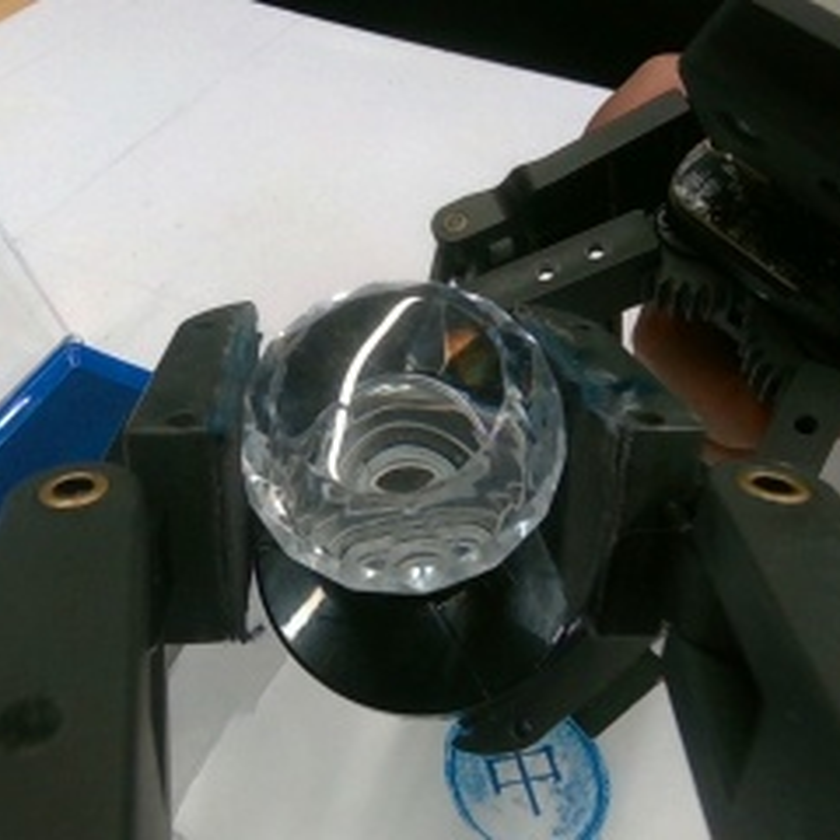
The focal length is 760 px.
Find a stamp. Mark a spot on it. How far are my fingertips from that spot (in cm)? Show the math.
Where the fingertips would meet: at (380, 388), depth ≈ 10.8 cm
Stamp: at (530, 796), depth ≈ 19.3 cm
Forward = object depth - fingertip depth = 19.3 - 10.8 = 8.5 cm
Right of the fingertips ≈ 4.2 cm
Down from the fingertips ≈ 10.1 cm
Distance = √(forward² + right² + down²) = √(8.5² + 4.2² + 10.1²) = 13.9 cm
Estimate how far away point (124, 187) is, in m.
0.357
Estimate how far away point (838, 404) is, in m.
0.123
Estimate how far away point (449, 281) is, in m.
0.158
